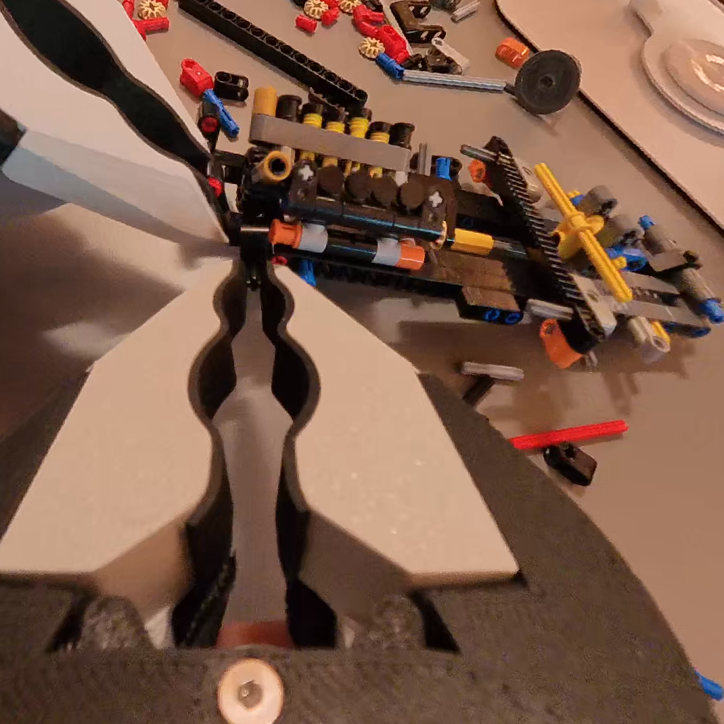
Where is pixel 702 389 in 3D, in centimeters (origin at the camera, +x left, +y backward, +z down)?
(-12.6, -24.5, 0.8)

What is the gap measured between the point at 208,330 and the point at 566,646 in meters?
0.070

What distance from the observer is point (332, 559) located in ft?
0.239

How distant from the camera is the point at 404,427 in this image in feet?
0.288

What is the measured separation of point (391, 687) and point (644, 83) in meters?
0.360

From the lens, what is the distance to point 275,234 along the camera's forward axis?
0.151 m

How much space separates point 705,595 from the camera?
20.6 cm

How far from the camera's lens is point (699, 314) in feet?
0.768

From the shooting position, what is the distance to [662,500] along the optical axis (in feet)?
0.708

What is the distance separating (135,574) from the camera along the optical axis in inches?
2.48

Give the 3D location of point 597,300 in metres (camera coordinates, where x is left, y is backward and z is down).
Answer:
(-0.073, -0.197, -0.022)

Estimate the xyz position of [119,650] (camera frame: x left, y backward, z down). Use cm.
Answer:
(2.4, -5.1, 2.7)

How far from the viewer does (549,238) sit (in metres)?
0.209

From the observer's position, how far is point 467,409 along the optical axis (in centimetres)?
9.4
